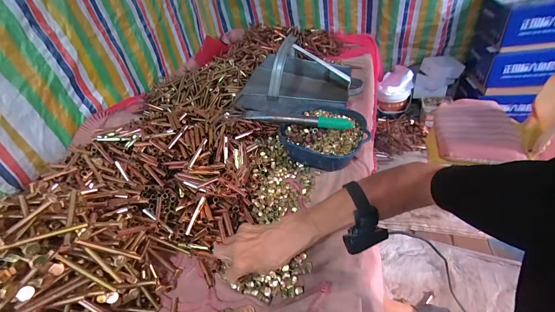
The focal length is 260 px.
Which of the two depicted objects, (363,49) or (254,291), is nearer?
(254,291)

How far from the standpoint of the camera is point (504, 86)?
1302 millimetres

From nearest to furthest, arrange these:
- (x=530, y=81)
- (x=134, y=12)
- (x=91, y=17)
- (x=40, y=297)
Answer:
1. (x=40, y=297)
2. (x=91, y=17)
3. (x=134, y=12)
4. (x=530, y=81)

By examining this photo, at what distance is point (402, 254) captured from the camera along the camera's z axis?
94.9 centimetres

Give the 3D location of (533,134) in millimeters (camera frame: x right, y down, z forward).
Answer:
(893, -74, 900)

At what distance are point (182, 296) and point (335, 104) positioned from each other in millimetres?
626

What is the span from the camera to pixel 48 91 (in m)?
0.832

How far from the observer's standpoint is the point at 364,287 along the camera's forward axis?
1.507ft

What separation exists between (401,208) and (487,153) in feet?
2.132

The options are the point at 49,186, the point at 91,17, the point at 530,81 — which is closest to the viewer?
the point at 49,186

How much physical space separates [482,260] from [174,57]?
5.249 feet

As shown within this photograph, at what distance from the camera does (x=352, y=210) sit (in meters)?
0.399

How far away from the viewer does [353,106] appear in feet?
3.144

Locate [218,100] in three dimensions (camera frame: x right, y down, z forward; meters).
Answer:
(-0.222, -0.212, 0.978)

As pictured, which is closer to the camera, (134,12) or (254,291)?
(254,291)

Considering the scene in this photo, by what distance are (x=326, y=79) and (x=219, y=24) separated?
3.064 feet

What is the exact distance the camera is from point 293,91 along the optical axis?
95.7 cm

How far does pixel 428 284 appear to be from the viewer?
864 mm

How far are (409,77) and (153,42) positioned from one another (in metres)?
1.431

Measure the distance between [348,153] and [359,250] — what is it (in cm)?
25.5

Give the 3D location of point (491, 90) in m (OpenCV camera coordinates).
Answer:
(1.096, -0.336, 1.321)

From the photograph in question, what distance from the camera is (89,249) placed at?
1.320 ft

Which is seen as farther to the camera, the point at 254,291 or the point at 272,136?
the point at 272,136
